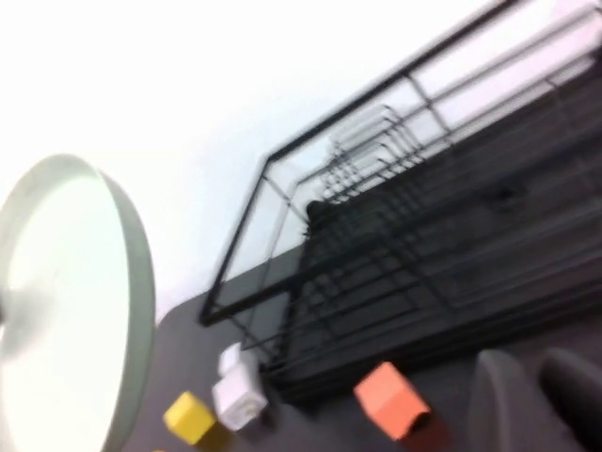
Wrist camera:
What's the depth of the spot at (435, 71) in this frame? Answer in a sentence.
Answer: In camera coordinates, the spot at (435, 71) has a depth of 66.8 centimetres.
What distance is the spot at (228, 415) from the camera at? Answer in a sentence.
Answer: Relative to the camera, the spot at (228, 415) sits at a depth of 58.9 centimetres.
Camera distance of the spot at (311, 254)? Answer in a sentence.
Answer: In this image, the depth of the spot at (311, 254) is roughly 72.0 centimetres.
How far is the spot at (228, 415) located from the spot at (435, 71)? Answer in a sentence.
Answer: The distance from the spot at (228, 415) to the spot at (435, 71) is 45.0 centimetres.
